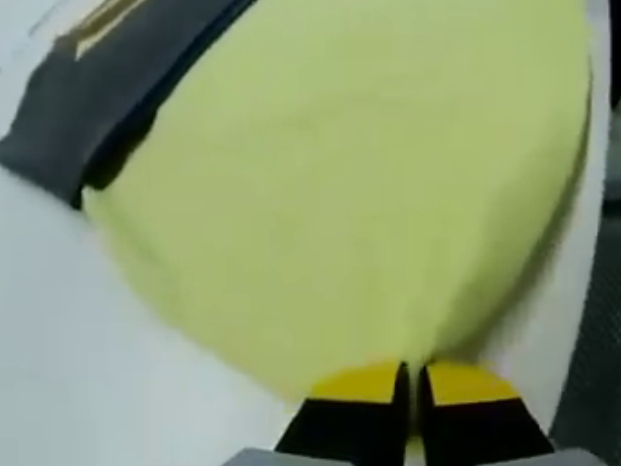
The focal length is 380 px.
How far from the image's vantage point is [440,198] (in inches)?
6.50

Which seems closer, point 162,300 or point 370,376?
point 370,376

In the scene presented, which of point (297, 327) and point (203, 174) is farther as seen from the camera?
point (203, 174)

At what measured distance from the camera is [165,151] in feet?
0.694

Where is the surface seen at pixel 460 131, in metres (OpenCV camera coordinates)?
(0.075, -0.052, 0.179)

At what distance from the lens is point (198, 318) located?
0.569 ft

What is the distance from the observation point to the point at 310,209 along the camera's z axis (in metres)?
0.180

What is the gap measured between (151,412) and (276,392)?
0.213 feet

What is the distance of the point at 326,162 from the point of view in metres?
0.189

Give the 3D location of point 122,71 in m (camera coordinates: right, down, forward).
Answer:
(-0.141, -0.107, 0.234)

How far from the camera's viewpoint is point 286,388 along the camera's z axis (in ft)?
0.498

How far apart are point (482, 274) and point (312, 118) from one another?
0.120 metres

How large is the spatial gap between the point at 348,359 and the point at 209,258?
8.3cm

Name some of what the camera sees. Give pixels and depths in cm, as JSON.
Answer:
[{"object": "pale yellow cloth", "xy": [359, 136], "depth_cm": 19.2}]

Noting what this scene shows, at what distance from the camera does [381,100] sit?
199 mm

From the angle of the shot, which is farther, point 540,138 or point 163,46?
point 163,46

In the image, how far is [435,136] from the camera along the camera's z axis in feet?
0.598

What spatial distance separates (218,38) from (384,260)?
19.0 centimetres
